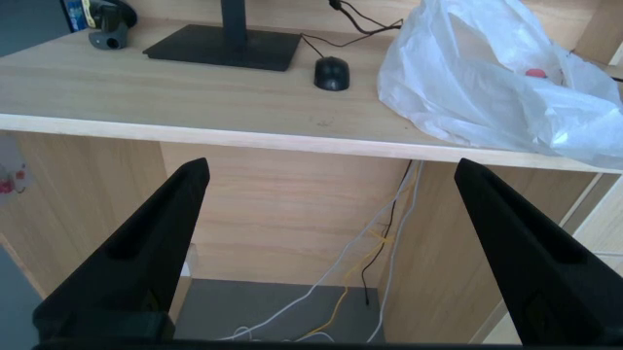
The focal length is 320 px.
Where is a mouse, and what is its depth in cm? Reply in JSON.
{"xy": [332, 74], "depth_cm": 44.4}
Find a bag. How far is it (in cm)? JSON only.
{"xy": [477, 100], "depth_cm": 32.3}
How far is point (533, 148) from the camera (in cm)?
31.6
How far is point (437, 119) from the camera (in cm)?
34.9
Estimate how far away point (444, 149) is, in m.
0.340
